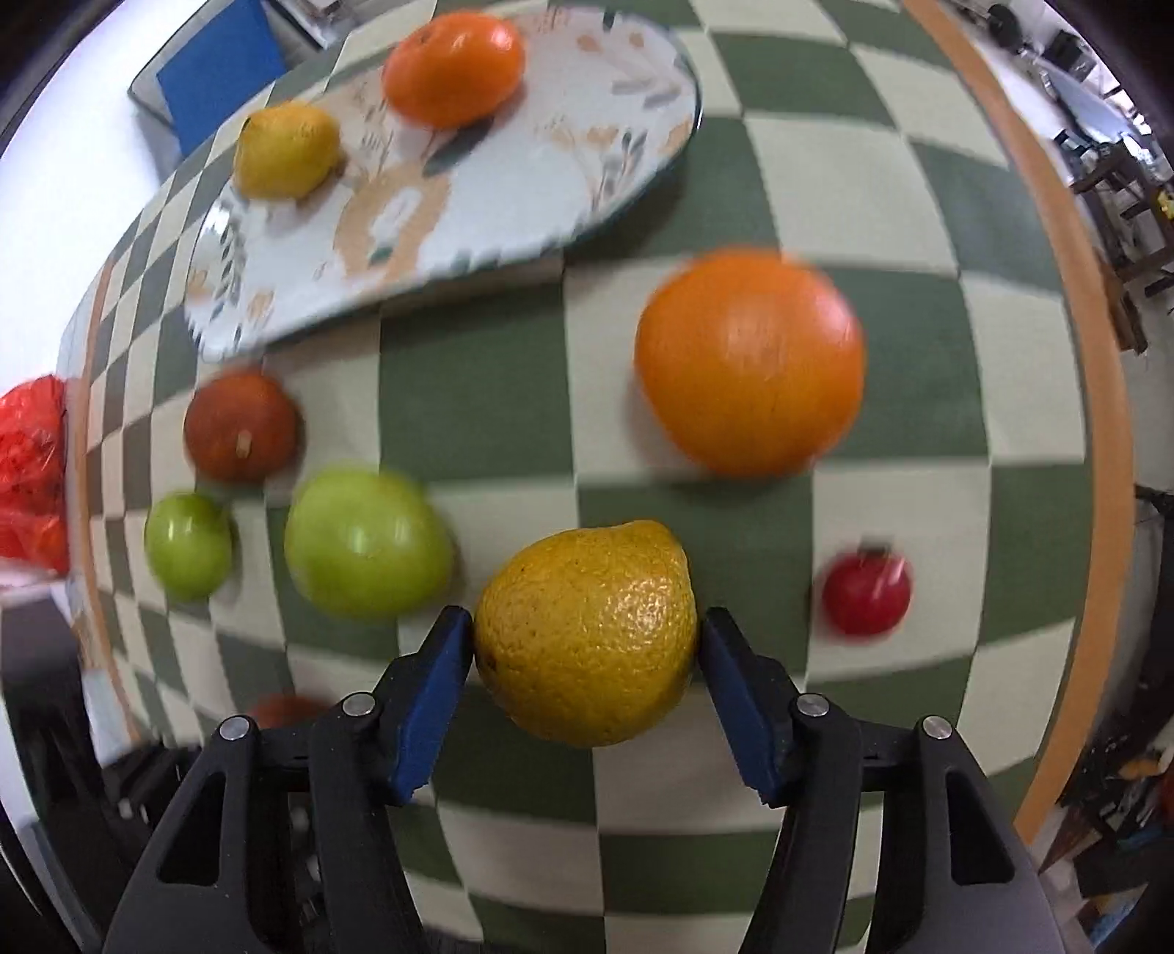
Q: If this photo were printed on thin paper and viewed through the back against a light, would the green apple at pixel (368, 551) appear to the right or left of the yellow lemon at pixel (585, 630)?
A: right
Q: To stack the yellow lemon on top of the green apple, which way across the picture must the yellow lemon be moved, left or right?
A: left
